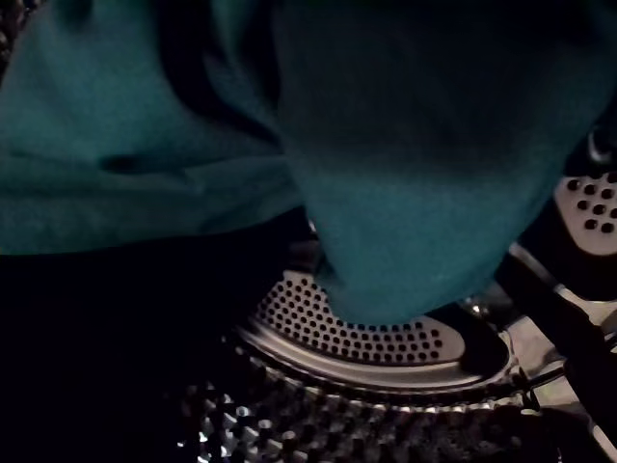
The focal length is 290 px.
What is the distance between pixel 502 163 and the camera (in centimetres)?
5.4

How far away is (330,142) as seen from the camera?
5.7 cm

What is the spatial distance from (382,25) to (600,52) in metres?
0.039

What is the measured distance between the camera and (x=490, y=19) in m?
0.052

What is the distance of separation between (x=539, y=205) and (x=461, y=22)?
39 mm

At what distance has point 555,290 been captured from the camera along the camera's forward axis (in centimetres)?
10.0

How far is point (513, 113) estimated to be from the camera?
0.053m

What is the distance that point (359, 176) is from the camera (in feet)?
0.186

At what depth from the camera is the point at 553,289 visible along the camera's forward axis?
0.329 ft

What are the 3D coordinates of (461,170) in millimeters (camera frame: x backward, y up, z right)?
(-55, 13, 27)

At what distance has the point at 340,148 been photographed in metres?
0.057

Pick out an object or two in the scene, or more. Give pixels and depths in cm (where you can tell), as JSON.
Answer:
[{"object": "washing machine drum", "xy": [386, 339]}, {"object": "teal garment", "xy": [415, 173], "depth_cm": 5.5}]

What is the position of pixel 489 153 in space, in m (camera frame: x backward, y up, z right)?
(-0.054, 0.016, 0.032)
